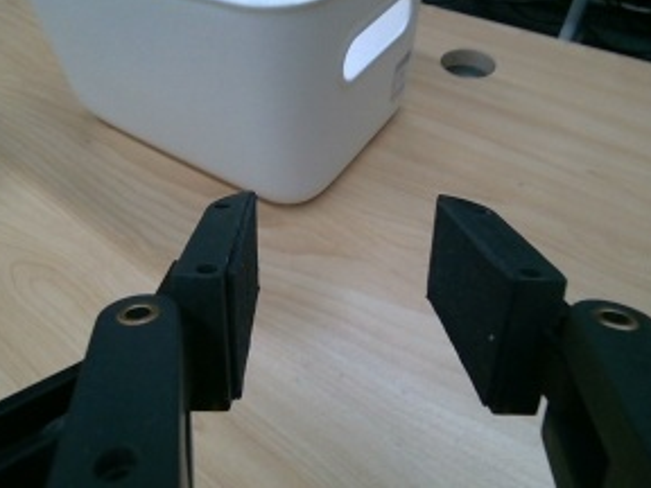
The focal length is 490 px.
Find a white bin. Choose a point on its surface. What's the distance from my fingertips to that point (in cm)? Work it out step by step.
Where the fingertips would meet: pixel (343, 245), depth ≈ 11.2 cm
White bin: pixel (233, 46), depth ≈ 24.5 cm
Forward = object depth − fingertip depth = 24.5 − 11.2 = 13.3 cm
Right of the fingertips ≈ -4.4 cm
Down from the fingertips ≈ -9.2 cm
Total distance = √(forward² + right² + down²) = √(13.3² + (-4.4)² + (-9.2)²) = 16.8 cm
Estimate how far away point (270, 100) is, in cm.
26.5
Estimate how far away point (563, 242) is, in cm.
31.0
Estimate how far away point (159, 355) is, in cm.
6.1
